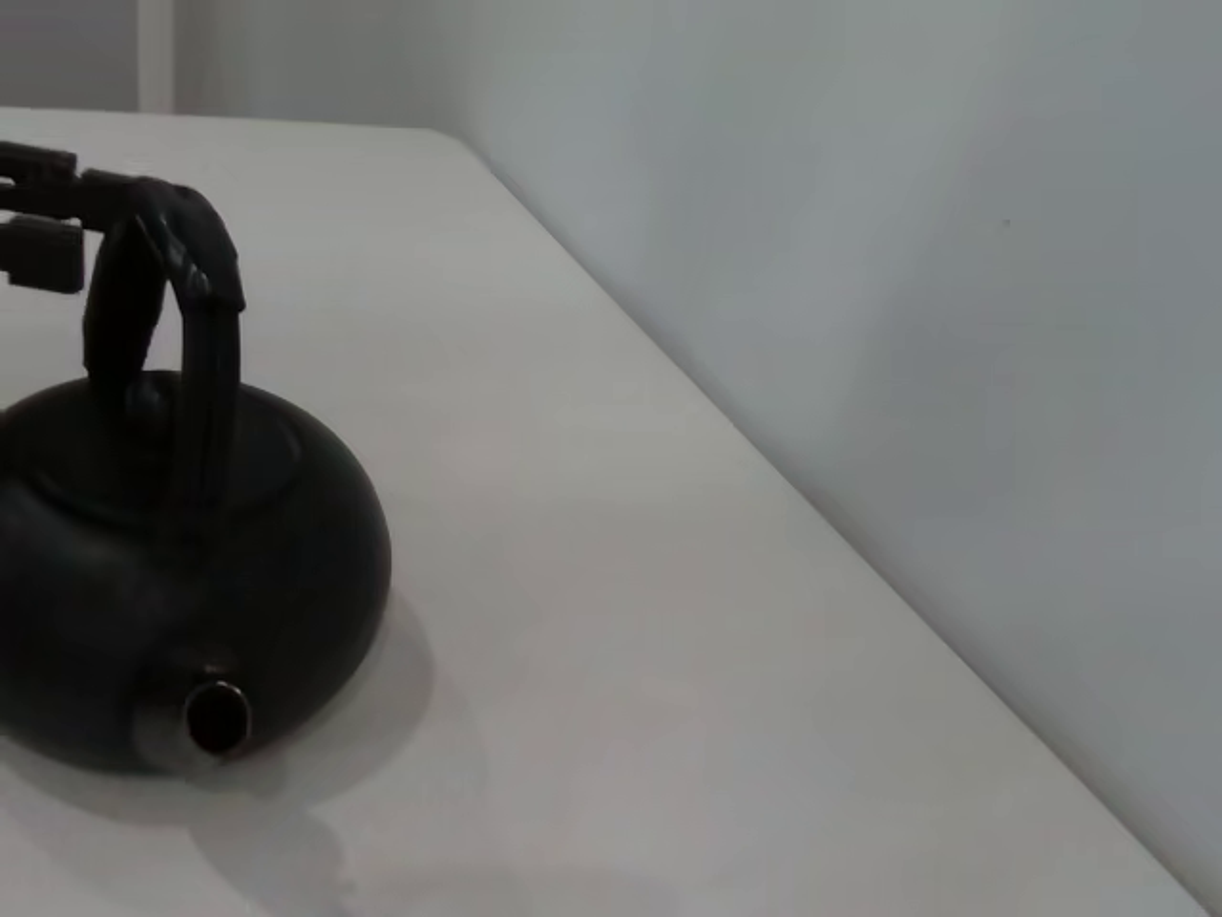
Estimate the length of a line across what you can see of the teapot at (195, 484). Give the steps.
Real size ≈ 14.0 cm
Edges: (195, 191), (195, 772)
Size in the image = 772 − 191 = 581 px
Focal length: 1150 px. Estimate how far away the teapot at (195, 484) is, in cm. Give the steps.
Distance from the camera = focal length × real size / size in the image = 1150 × 14.0 / 581 = 27.7 cm
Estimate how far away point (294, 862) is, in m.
0.327
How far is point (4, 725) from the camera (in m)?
0.308
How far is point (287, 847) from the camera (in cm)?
33.0
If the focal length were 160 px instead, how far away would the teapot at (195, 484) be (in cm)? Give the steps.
Distance from the camera = focal length × real size / size in the image = 160 × 14.0 / 581 = 3.9 cm
